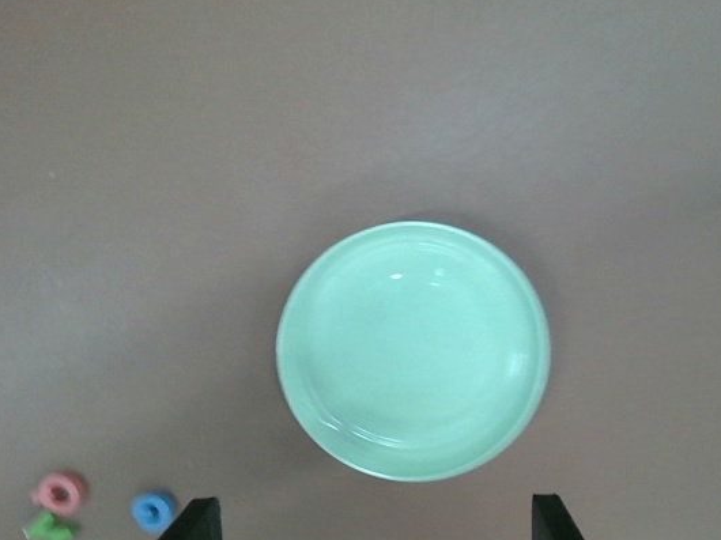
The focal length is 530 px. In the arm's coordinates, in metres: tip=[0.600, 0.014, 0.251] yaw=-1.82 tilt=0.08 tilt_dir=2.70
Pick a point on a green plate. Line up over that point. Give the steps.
Green plate: at (412, 348)
Where the gripper would land: (398, 329)
Error right in the picture ≈ 0.011 m
Error up in the picture ≈ -0.016 m
Picture right, in the arm's axes = (cos(yaw), sin(yaw)) = (cos(-1.82), sin(-1.82)) = (-0.247, -0.969)
Picture up, in the arm's axes = (-sin(yaw), cos(yaw)) = (0.969, -0.247)
Move = error right × picture right + error up × picture up = 0.011 × (-0.247, -0.969) + (-0.016) × (0.969, -0.247) = (-0.018, -0.007) m
New position = tip + move = (0.600, 0.014) + (-0.018, -0.007) = (0.582, 0.007) m
Distance to move = √((-0.018)² + (-0.007)²) = 0.019 m
Lined up before moving (within 0.02 m)? 0.019 < 0.02, so yes
